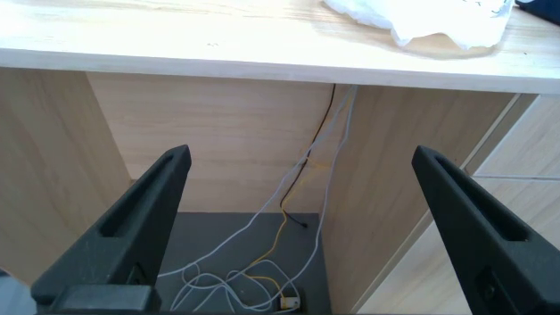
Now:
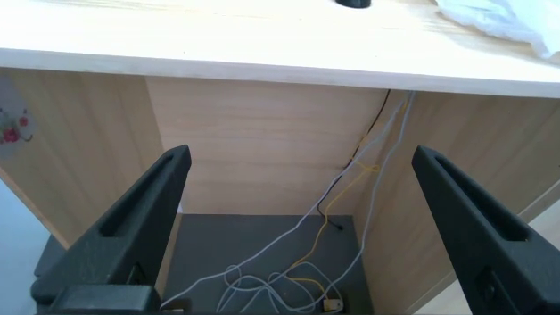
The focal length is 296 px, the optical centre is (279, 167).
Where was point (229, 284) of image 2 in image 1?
[186, 281]
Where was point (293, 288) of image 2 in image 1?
[251, 286]
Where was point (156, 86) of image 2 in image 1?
[101, 82]
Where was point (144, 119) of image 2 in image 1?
[86, 115]
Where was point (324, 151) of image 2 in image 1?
[278, 148]
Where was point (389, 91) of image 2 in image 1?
[334, 86]
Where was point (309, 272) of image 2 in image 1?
[269, 270]
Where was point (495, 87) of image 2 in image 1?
[341, 74]
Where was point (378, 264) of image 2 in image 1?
[334, 262]
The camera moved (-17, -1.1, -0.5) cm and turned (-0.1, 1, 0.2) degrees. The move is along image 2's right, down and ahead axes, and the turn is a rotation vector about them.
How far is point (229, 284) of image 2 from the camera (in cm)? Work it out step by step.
In image 1: (186, 281)
Lens distortion: small
Corrected for the turn = (186, 281) rotated by (0.1, -1, -0.2) degrees = (181, 281)
Shift in x = 181 - 229 = -48 px
Pixels from centre = 181 - 279 = -98 px
Depth = (focal length * move right - pixels from centre * move ahead) / shift = (296 * (-17) - (-98) * (-0.5)) / (-48) = (-5032 - 49) / (-48) = -5081 / (-48) = 105.9 cm
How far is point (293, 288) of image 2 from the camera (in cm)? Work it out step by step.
In image 1: (251, 286)
Lens distortion: small
Corrected for the turn = (251, 286) rotated by (0.1, -1, -0.2) degrees = (246, 286)
Shift in x = 246 - 293 = -47 px
Pixels from centre = 246 - 279 = -33 px
Depth = (focal length * move right - pixels from centre * move ahead) / shift = (296 * (-17) - (-33) * (-0.5)) / (-47) = (-5032 - 16.5) / (-47) = -5048.5 / (-47) = 107.4 cm
